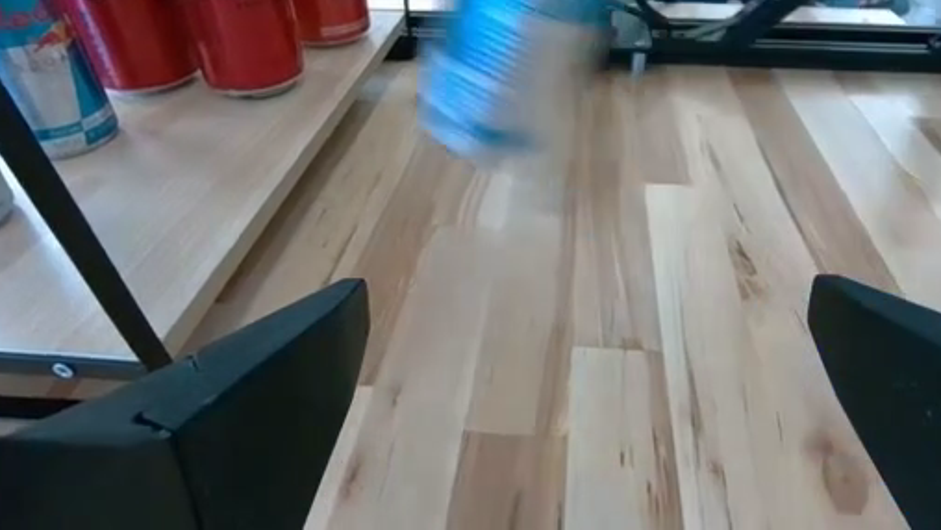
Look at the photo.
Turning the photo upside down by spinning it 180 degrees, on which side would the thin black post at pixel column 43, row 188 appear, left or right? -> Right.
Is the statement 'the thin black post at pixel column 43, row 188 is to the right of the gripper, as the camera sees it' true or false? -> False.
